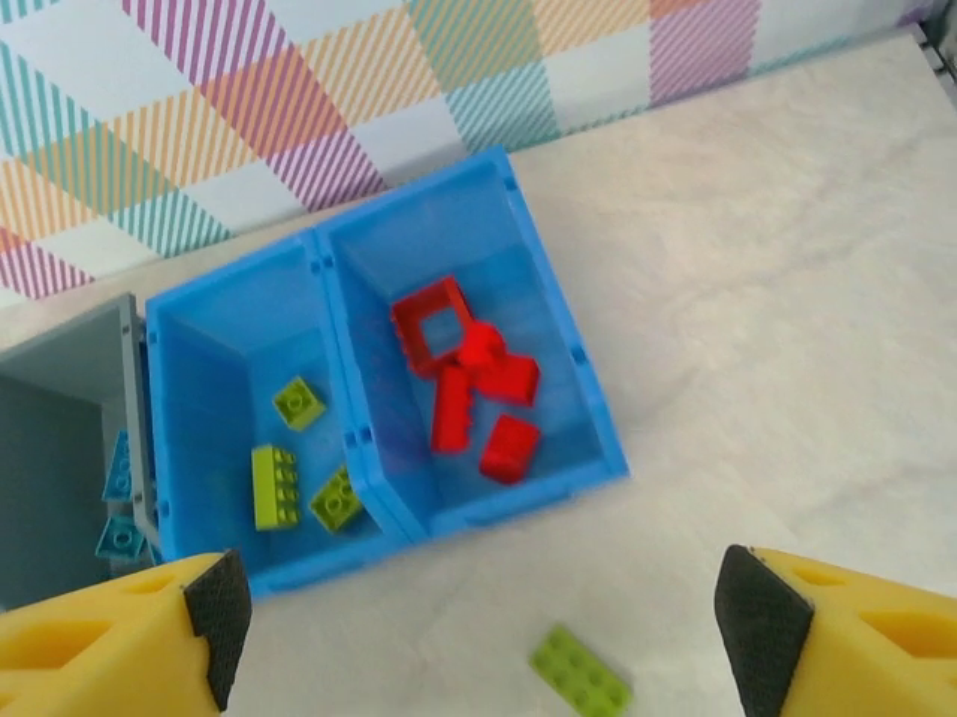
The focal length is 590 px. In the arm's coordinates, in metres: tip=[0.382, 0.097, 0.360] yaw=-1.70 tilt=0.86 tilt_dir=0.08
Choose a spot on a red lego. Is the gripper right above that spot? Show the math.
Red lego: at (513, 441)
Spot straight below the gripper: (602, 591)
Offset right in the picture: about -0.054 m
Offset up in the picture: about 0.104 m
Picture right, in the arm's axes = (cos(yaw), sin(yaw)) = (cos(-1.70), sin(-1.70)) = (-0.129, -0.992)
Picture up, in the arm's axes = (-sin(yaw), cos(yaw)) = (0.992, -0.129)
Move = offset right * picture right + offset up * picture up = -0.054 * (-0.129, -0.992) + 0.104 * (0.992, -0.129) = (0.110, 0.040) m
Goal = tip + move = (0.382, 0.097) + (0.110, 0.040) = (0.492, 0.137) m
Length of the move = sqrt(0.110^2 + 0.040^2) = 0.117 m
Lined up (within 0.02 m)? 0.117 >= 0.02, so no
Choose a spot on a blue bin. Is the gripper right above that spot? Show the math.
Blue bin: at (301, 306)
Spot straight below the gripper: (602, 591)
Offset right in the picture: about -0.230 m
Offset up in the picture: about 0.229 m
Picture right, in the arm's axes = (cos(yaw), sin(yaw)) = (cos(-1.70), sin(-1.70)) = (-0.129, -0.992)
Picture up, in the arm's axes = (-sin(yaw), cos(yaw)) = (0.992, -0.129)
Move = offset right * picture right + offset up * picture up = -0.230 * (-0.129, -0.992) + 0.229 * (0.992, -0.129) = (0.257, 0.199) m
Goal = tip + move = (0.382, 0.097) + (0.257, 0.199) = (0.639, 0.296) m
Length of the move = sqrt(0.257^2 + 0.199^2) = 0.325 m
Lined up (within 0.02 m)? 0.325 >= 0.02, so no
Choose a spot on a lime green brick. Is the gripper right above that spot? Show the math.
Lime green brick: at (296, 404)
Spot straight below the gripper: (602, 591)
Offset right in the picture: about -0.240 m
Offset up in the picture: about 0.150 m
Picture right, in the arm's axes = (cos(yaw), sin(yaw)) = (cos(-1.70), sin(-1.70)) = (-0.129, -0.992)
Picture up, in the arm's axes = (-sin(yaw), cos(yaw)) = (0.992, -0.129)
Move = offset right * picture right + offset up * picture up = -0.240 * (-0.129, -0.992) + 0.150 * (0.992, -0.129) = (0.180, 0.219) m
Goal = tip + move = (0.382, 0.097) + (0.180, 0.219) = (0.562, 0.316) m
Length of the move = sqrt(0.180^2 + 0.219^2) = 0.283 m
Lined up (within 0.02 m)? 0.283 >= 0.02, so no
